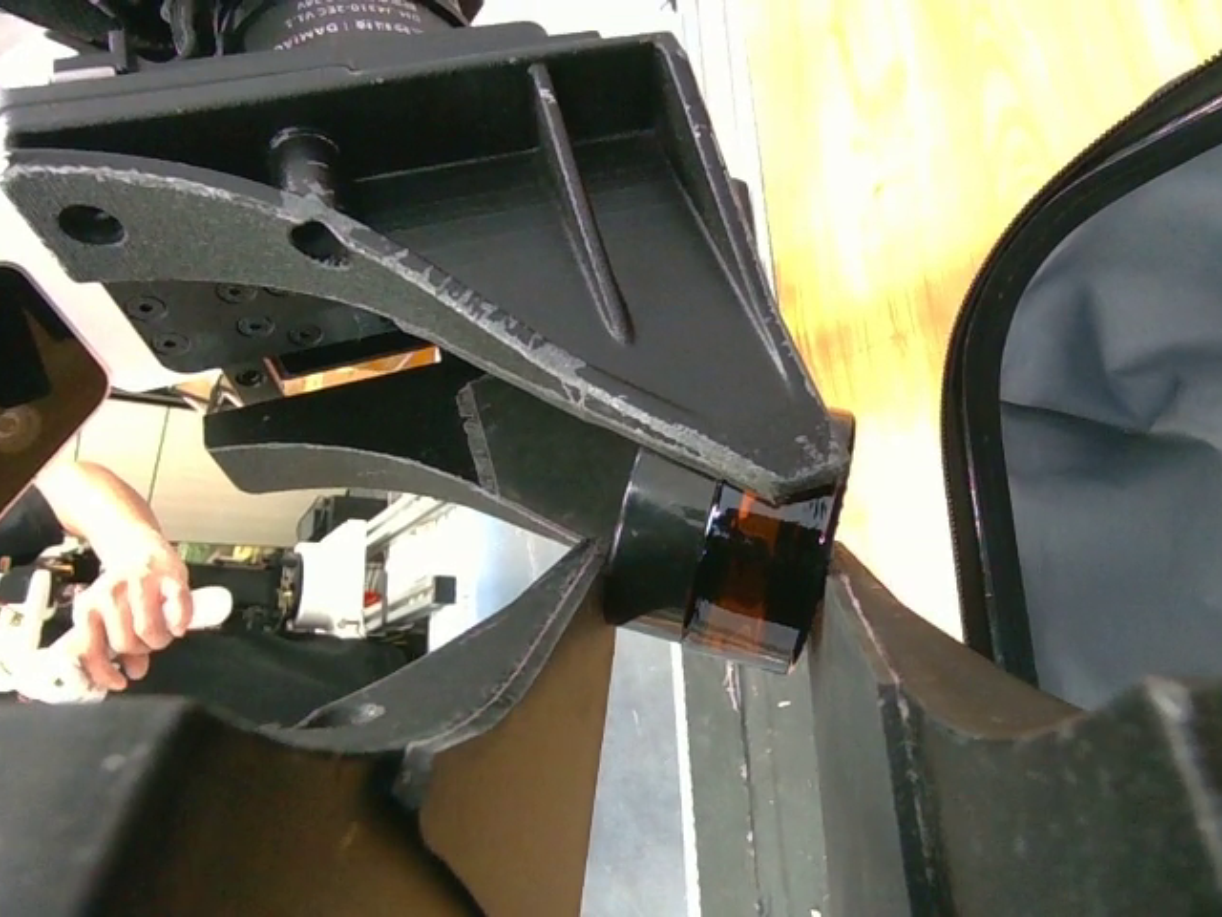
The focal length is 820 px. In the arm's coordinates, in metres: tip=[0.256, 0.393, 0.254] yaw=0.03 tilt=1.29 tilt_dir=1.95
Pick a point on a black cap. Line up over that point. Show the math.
Black cap: at (728, 564)
Spot straight below the gripper: (1096, 594)
Gap right in the image ≈ 0.027 m (measured parallel to the ground, though from here the point appears left of the landing spot)
Gap up in the image ≈ -0.006 m (measured parallel to the ground, though from here the point appears above the landing spot)
Image right, in the arm's axes = (cos(yaw), sin(yaw)) = (cos(0.03), sin(0.03)) = (1.000, 0.030)
Image up, in the arm's axes = (-sin(yaw), cos(yaw)) = (-0.030, 1.000)
Move = gap right * image right + gap up * image up = 0.027 * (1.000, 0.030) + (-0.006) * (-0.030, 1.000) = (0.027, -0.005) m
Target = tip + move = (0.256, 0.393) + (0.027, -0.005) = (0.283, 0.388) m
Distance to move = sqrt(0.027^2 + (-0.005)^2) = 0.027 m
Lined up to begin with (within 0.02 m)? 0.027 >= 0.02, so no
